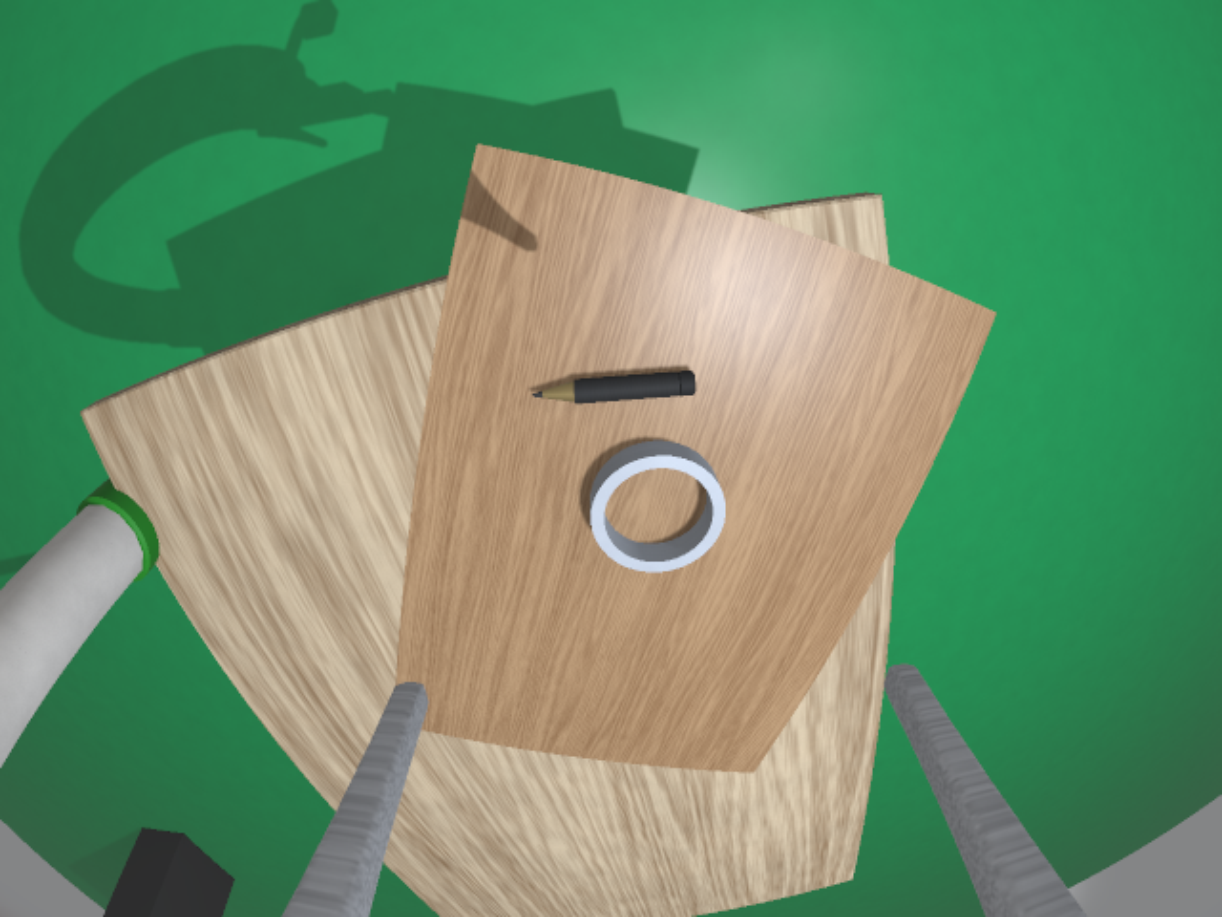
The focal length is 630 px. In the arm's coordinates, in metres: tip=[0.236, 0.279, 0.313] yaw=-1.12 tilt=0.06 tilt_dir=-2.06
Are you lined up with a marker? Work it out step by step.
Marker: pixel (623, 388)
Spot straight below the gripper: (606, 334)
Offset right in the picture ≈ 0.009 m
Offset up in the picture ≈ -0.031 m
Picture right, in the arm's axes = (cos(yaw), sin(yaw)) = (cos(-1.12), sin(-1.12)) = (0.436, -0.900)
Picture up, in the arm's axes = (-sin(yaw), cos(yaw)) = (0.900, 0.436)
Move = offset right × picture right + offset up × picture up = 0.009 × (0.436, -0.900) + (-0.031) × (0.900, 0.436) = (-0.024, -0.022) m
New position = tip + move = (0.236, 0.279) + (-0.024, -0.022) = (0.212, 0.257) m
Length of the move = √((-0.024)² + (-0.022)²) = 0.033 m
Lined up (within 0.02 m)? 0.033 ≥ 0.02, so no
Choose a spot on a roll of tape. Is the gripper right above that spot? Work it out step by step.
Roll of tape: pixel (669, 549)
Spot straight below the gripper: (606, 334)
Offset right in the picture ≈ 0.043 m
Offset up in the picture ≈ -0.160 m
Picture right, in the arm's axes = (cos(yaw), sin(yaw)) = (cos(-1.12), sin(-1.12)) = (0.436, -0.900)
Picture up, in the arm's axes = (-sin(yaw), cos(yaw)) = (0.900, 0.436)
Move = offset right × picture right + offset up × picture up = 0.043 × (0.436, -0.900) + (-0.160) × (0.900, 0.436) = (-0.125, -0.108) m
New position = tip + move = (0.236, 0.279) + (-0.125, -0.108) = (0.111, 0.171) m
Length of the move = √((-0.125)² + (-0.108)²) = 0.165 m
Lined up (within 0.02 m)? 0.165 ≥ 0.02, so no
